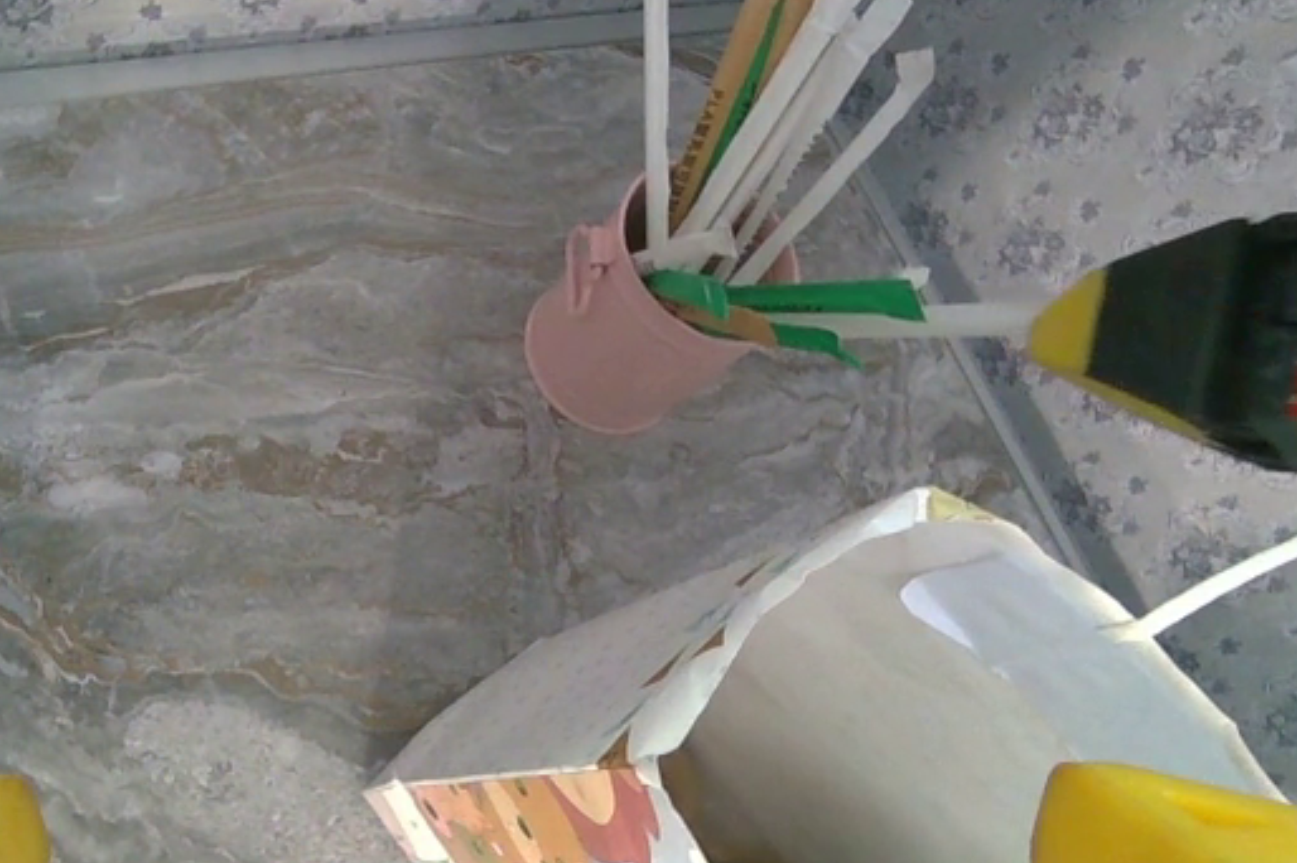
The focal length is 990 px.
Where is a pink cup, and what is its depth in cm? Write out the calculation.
Location: (611, 357)
Edge pixels: (565, 248), (672, 407)
Size in the image = sqrt((672 - 565)**2 + (407 - 248)**2) = 192 px
Actual size ~ 9.7 cm
Depth = focal length * actual size / size in the image = 990 * 9.7 / 192 = 50.0 cm
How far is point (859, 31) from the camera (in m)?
0.410
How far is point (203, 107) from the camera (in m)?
0.509
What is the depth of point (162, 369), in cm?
45.3
